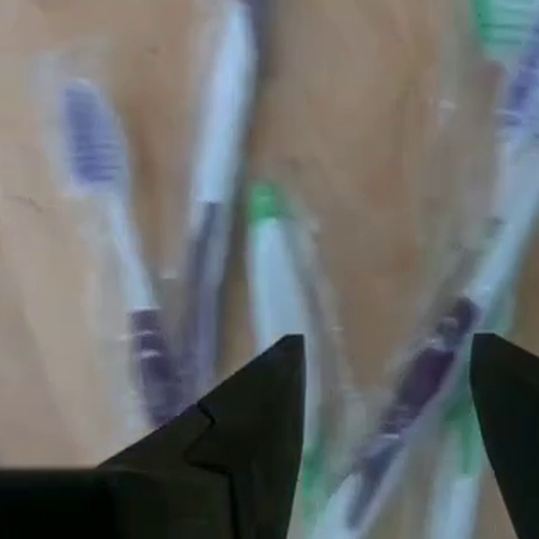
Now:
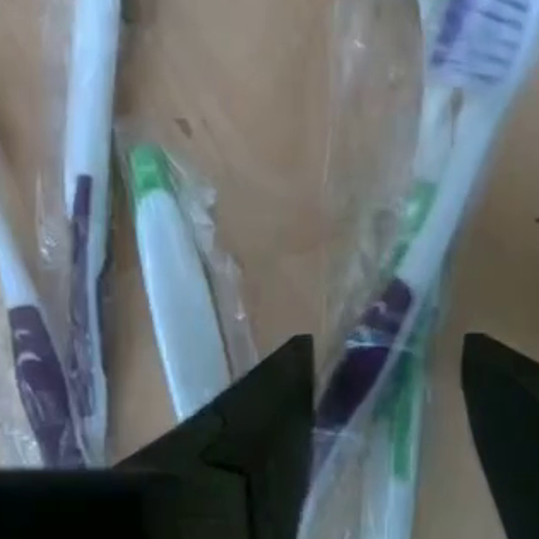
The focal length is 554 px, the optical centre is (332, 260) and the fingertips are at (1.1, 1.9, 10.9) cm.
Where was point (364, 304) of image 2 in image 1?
[433, 320]
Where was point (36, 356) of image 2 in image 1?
[157, 355]
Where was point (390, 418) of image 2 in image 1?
[461, 422]
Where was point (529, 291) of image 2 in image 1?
out of view
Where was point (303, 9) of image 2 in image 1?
[404, 71]
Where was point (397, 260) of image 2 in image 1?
[466, 283]
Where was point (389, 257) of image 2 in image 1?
[459, 280]
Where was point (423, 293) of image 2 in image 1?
[487, 311]
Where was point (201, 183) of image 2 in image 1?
[308, 214]
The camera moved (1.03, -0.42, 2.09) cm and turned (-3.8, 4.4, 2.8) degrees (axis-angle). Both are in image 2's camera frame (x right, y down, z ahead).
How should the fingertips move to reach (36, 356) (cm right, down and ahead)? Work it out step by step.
In image 1: (157, 355)
Lens distortion: small
Without the rotation = (157, 355) rotated by (3.8, -4.4, -2.8) degrees = (115, 329)
Shift in x = 115 − 36 = 79 px
Pixels from centre = 115 − 332 = -217 px
Depth = (focal length × move right − pixels from centre × move ahead) / shift = (554 × 1.03 − (-217) × 2.09) / 79 = (570.62 − (-453.53)) / 79 = 1024.15 / 79 = 13.0 cm
Right of the camera = (x − centre x) × depth / focal length = (36 − 332) × 13.0 / 554 = -6.9 cm
Down from the camera = (y − centre y) × depth / focal length = (356 − 260) × 13.0 / 554 = 2.3 cm
From the fingertips = (right, down, depth) − fingertips = (-6.9, 2.3, 13.0) − (1.1, 1.9, 10.9) = (-8.0, 0.4, 2.1) cm
If I closed now, would that point be between the fingertips? no
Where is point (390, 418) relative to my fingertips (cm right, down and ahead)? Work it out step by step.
In image 1: (461, 422)
Lens distortion: small
Without the rotation = (461, 422) rotated by (3.8, -4.4, -2.8) degrees = (422, 375)
Shift in y = 375 − 418 = -43 px
Pixels from centre = 375 − 260 = 115 px
Depth = (focal length × move down − pixels from centre × move ahead) / shift = (554 × (-0.42) − 115 × 2.09) / (-43) = (-232.68 − 240.35) / (-43) = -473.03 / (-43) = 11.0 cm
Right of the camera = (x − centre x) × depth / focal length = (390 − 332) × 11.0 / 554 = 1.2 cm
Down from the camera = (y − centre y) × depth / focal length = (418 − 260) × 11.0 / 554 = 3.1 cm
From the fingertips = (right, down, depth) − fingertips = (1.2, 3.1, 11.0) − (1.1, 1.9, 10.9) = (0.1, 1.2, 0.1) cm
If I closed now, would that point be between the fingertips? maybe
